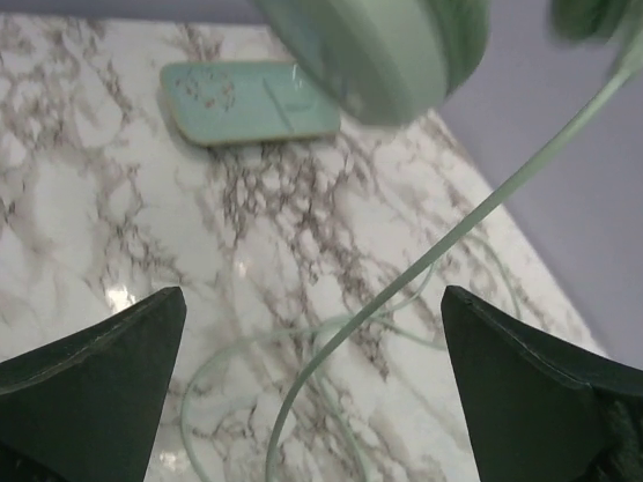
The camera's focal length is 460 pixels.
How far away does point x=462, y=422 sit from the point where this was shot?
Approx. 45.5 centimeters

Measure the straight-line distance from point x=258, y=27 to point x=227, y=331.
Approx. 50.0 centimeters

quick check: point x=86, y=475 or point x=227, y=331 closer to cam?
Point x=86, y=475

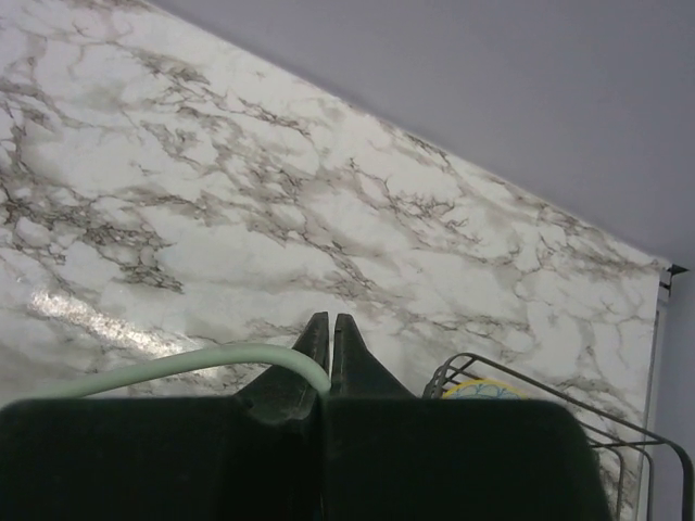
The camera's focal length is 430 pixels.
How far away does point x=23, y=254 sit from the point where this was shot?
Approx. 43.1 centimeters

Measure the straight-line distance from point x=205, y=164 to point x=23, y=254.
Approx. 21.0 centimeters

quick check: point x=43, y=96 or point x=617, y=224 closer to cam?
Point x=43, y=96

